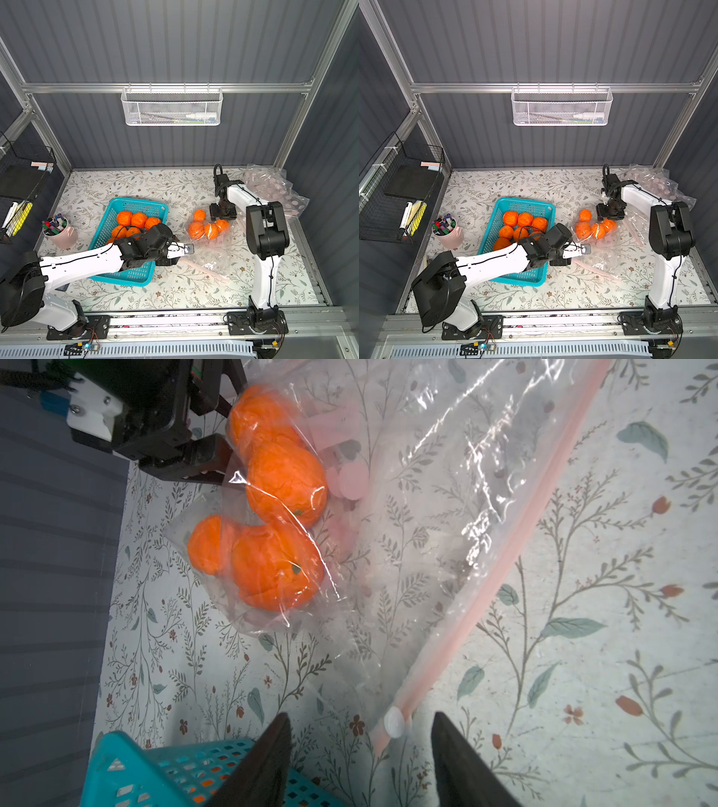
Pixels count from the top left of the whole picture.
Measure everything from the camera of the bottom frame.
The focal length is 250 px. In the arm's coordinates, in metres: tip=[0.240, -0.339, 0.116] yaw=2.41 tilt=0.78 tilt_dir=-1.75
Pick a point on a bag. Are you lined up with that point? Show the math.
Bag: at (447, 495)
Spot straight below the gripper: (423, 678)
Gap right in the image ≈ 0.025 m
Gap up in the image ≈ 0.127 m
Image right, in the arm's axes = (cos(yaw), sin(yaw)) = (cos(2.41), sin(2.41)) = (-0.744, 0.668)
Image up, in the arm's axes = (-sin(yaw), cos(yaw)) = (-0.668, -0.744)
Move = gap right · image right + gap up · image up = 0.025 · (-0.744, 0.668) + 0.127 · (-0.668, -0.744) = (-0.103, -0.078) m
New position = tip + move = (0.240, -0.339) + (-0.103, -0.078) = (0.137, -0.417) m
Length of the move = √((-0.103)² + (-0.078)²) = 0.129 m
Lined up (within 0.02 m)? 0.129 ≥ 0.02, so no
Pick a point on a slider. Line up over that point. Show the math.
Slider: at (395, 721)
Spot straight below the gripper: (423, 678)
Gap right in the image ≈ -0.023 m
Gap up in the image ≈ -0.031 m
Image right, in the arm's axes = (cos(yaw), sin(yaw)) = (cos(2.41), sin(2.41)) = (-0.744, 0.668)
Image up, in the arm's axes = (-sin(yaw), cos(yaw)) = (-0.668, -0.744)
Move = gap right · image right + gap up · image up = -0.023 · (-0.744, 0.668) + (-0.031) · (-0.668, -0.744) = (0.038, 0.008) m
New position = tip + move = (0.240, -0.339) + (0.038, 0.008) = (0.278, -0.331) m
Length of the move = √(0.038² + 0.008²) = 0.039 m
Lined up to begin with (within 0.02 m)? 0.039 ≥ 0.02, so no
